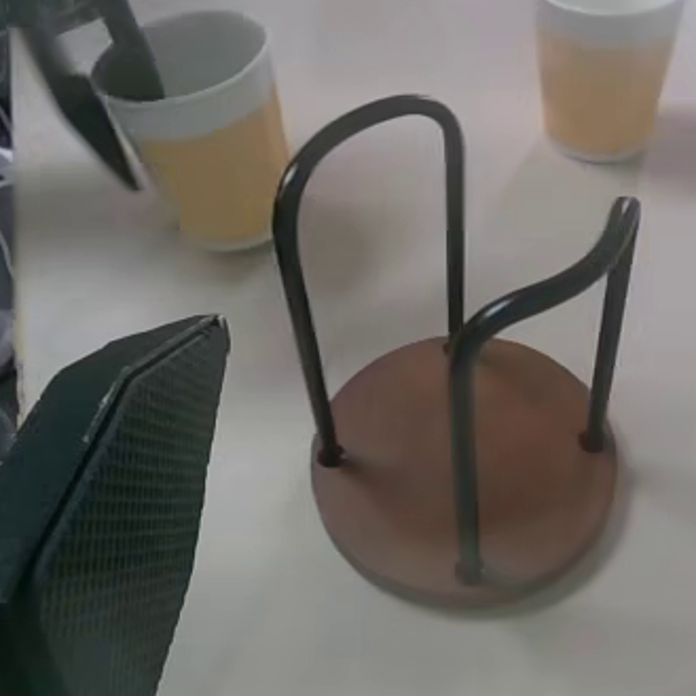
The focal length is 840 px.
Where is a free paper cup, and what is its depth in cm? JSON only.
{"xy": [589, 79], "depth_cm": 38.3}
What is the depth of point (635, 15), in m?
0.357
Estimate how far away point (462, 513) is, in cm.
23.3
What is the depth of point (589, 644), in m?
0.248
